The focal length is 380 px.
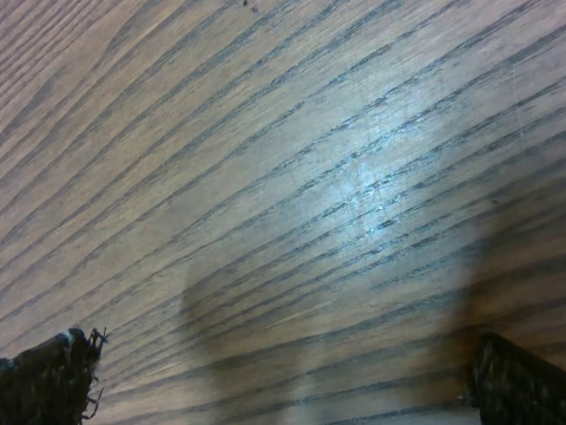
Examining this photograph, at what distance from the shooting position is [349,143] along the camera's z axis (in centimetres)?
10.7

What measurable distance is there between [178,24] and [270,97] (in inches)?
1.66

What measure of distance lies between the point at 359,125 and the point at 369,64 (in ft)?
0.055

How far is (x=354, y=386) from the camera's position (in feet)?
0.362

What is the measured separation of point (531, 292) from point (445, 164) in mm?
38

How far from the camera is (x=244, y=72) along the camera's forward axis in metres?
0.117

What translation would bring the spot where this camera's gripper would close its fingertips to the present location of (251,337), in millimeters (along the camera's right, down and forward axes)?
(-11, 5, 27)

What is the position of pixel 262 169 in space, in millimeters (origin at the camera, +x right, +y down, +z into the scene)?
(-6, -13, 117)

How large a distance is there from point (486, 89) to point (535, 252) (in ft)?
0.137

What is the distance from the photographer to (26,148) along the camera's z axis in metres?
0.155

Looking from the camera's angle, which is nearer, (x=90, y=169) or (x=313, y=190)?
(x=313, y=190)

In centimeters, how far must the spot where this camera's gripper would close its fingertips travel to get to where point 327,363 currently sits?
2.4

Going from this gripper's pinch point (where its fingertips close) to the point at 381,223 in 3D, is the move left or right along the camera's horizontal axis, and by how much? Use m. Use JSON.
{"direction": "right", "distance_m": 0.026}

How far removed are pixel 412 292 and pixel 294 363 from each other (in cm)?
4.2

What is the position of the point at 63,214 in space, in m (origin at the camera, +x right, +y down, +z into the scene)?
(-0.085, 0.001, 0.149)

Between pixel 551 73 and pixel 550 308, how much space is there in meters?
0.056

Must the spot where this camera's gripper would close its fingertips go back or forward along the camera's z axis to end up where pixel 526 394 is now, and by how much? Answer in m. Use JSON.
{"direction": "back", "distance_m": 0.022}

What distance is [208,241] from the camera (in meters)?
0.126

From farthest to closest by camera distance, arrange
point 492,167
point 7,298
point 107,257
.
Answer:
point 7,298, point 107,257, point 492,167

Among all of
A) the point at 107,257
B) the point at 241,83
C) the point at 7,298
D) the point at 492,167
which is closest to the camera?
the point at 492,167

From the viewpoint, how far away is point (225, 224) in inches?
4.84

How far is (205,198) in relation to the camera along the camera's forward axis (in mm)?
125

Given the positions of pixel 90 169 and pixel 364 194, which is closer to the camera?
pixel 364 194

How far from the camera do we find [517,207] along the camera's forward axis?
0.092m

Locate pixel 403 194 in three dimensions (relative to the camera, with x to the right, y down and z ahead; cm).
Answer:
(3.3, -0.5, 10.2)

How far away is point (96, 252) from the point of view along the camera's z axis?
0.144 meters

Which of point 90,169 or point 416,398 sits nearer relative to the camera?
point 416,398
